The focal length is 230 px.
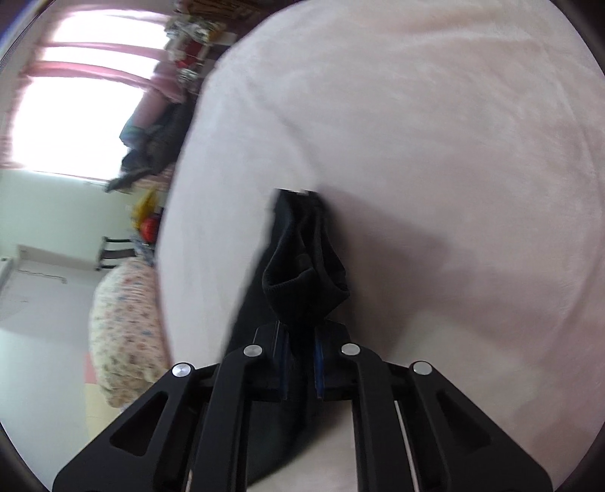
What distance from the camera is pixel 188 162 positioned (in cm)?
76.3

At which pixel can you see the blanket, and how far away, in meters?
[416,132], 0.155 meters

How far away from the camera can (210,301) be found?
1.437ft

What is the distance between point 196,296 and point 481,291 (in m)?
0.555

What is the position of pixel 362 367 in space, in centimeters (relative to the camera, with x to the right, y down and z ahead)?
(2.0, 3.9, 6.7)

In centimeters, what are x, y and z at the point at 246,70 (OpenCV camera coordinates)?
(-14.6, -46.2, 47.4)

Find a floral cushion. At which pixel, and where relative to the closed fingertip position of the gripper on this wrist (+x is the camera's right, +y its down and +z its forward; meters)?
[125,329], offset (-0.665, 0.276, 0.522)

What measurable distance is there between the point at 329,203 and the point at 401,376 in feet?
0.577

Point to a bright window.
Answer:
(76, 113)

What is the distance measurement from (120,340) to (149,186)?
65.92 inches

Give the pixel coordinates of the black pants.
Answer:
(302,265)

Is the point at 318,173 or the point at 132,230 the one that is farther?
the point at 132,230

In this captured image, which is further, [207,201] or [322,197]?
[207,201]

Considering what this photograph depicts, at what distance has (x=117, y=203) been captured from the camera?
166.6 cm

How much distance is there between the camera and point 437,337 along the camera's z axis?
0.417 ft

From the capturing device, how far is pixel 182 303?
0.616 metres

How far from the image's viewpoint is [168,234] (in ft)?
2.934

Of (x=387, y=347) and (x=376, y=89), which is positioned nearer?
(x=387, y=347)

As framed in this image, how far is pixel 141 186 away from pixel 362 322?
7.465 ft

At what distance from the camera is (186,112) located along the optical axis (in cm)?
112.0

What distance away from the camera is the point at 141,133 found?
106.4cm
